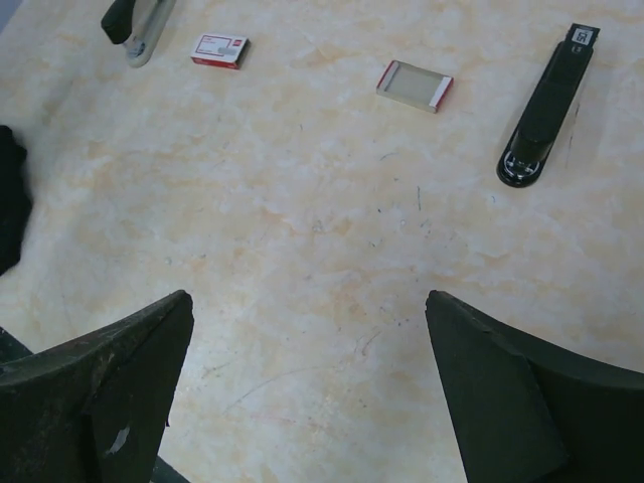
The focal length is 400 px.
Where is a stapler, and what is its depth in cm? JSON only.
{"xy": [133, 24], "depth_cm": 49.3}
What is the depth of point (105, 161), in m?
0.494
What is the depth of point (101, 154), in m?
0.499
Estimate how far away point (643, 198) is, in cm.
32.3
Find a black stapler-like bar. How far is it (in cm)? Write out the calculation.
Pixel: (524, 156)
Endpoints: (511, 185), (584, 26)
Size in the image = sqrt((584 - 511)^2 + (185 - 26)^2) = 175 px
True size ≈ 15.0 cm
Depth = focal length * true size / size in the image = 400 * 15.0 / 175 = 34.3 cm
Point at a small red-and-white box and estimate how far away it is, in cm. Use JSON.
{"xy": [215, 49], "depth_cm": 47.8}
